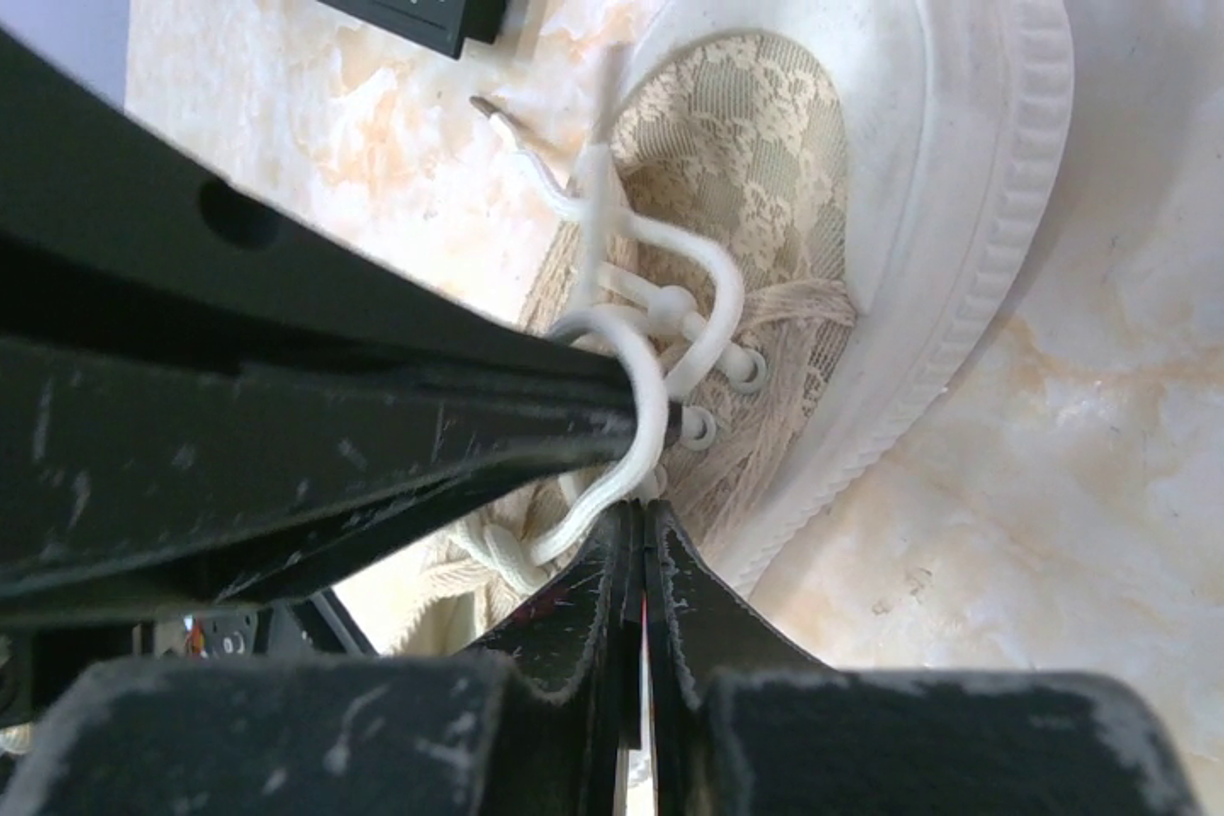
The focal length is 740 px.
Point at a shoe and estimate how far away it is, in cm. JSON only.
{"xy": [833, 131], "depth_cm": 12.4}
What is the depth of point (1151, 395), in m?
0.140
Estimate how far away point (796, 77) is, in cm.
12.9
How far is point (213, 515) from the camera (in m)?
0.072
